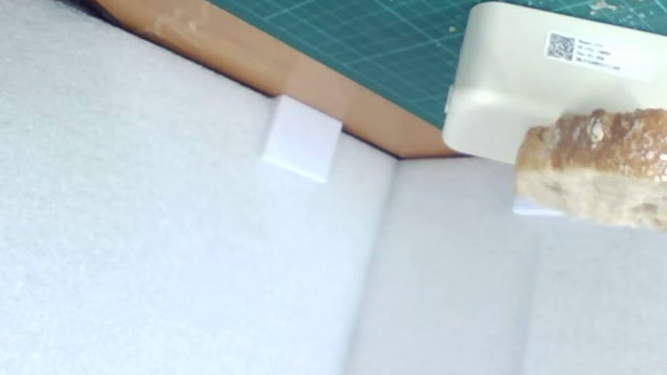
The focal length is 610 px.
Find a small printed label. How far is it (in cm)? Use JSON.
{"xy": [571, 49], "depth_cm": 34.7}
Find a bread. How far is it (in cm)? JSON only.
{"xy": [611, 165], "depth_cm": 28.0}
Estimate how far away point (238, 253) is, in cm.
58.1
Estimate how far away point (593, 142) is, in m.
0.29
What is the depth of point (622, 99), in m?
0.34
